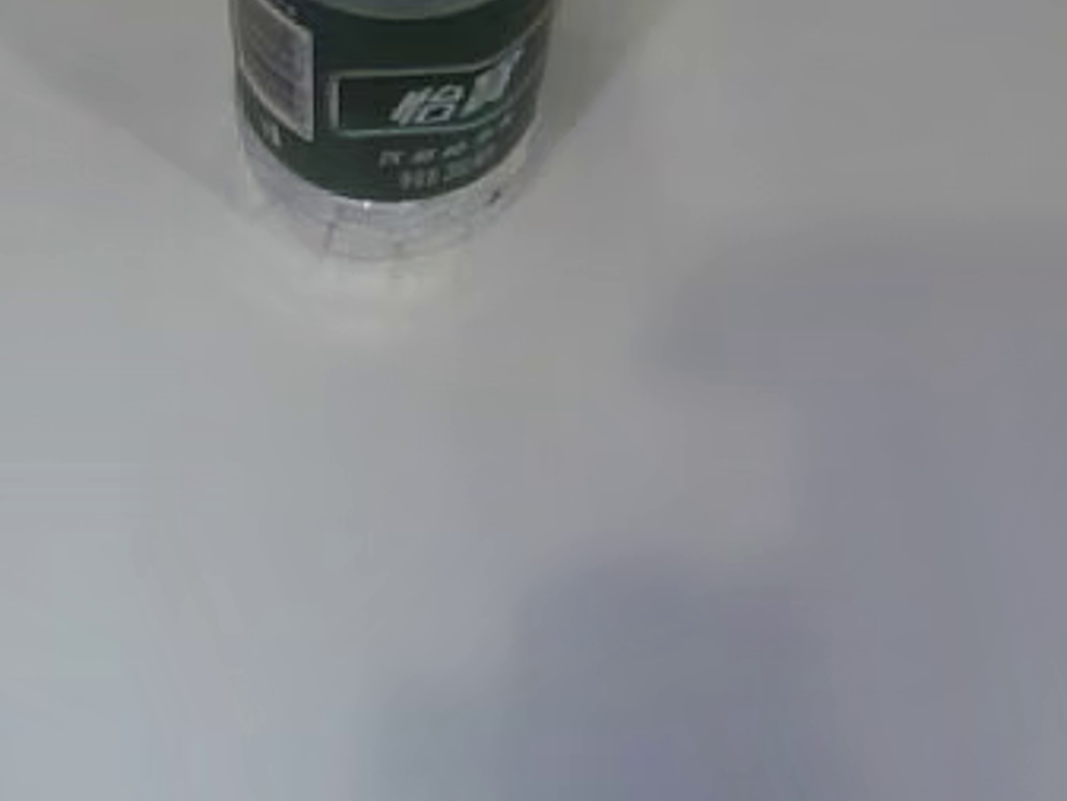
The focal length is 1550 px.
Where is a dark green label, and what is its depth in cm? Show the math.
Position in the image: (387, 68)
Edges: (238, 57), (541, 81)
Size in pixels = sqrt((541 - 238)**2 + (81 - 57)**2) = 304 px
Physical size ~ 5.5 cm
Depth = focal length * physical size / size in pixels = 1550 * 5.5 / 304 = 28.0 cm
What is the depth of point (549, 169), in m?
0.334
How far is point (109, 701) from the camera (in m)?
0.300
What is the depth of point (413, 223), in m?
0.308
